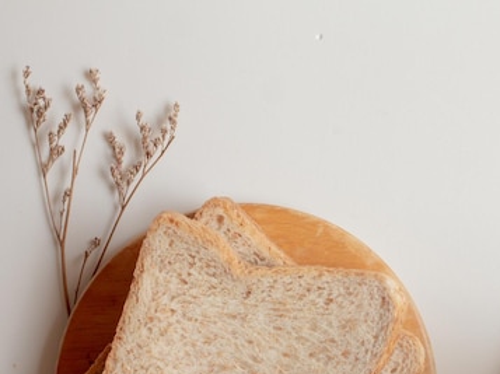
The direct distance between the spot at (x=423, y=334) and the dried flower sprig @ (x=118, y=168) works out to 15.2 cm.
Along the camera's viewing axis, the dried flower sprig @ (x=118, y=168) is 64.5 cm out.
The spot at (x=390, y=247) and the spot at (x=88, y=143) are 14.1 cm apart.
The estimated depth of the spot at (x=390, y=247) from the camera is 65.4 cm.
Seen from the camera, the spot at (x=88, y=143) lies at a depth of 65.1 cm.
Relative to the camera, the spot at (x=423, y=334) sits at a depth of 63.8 cm.
The picture puts the spot at (x=18, y=39) at a depth of 65.0 cm.
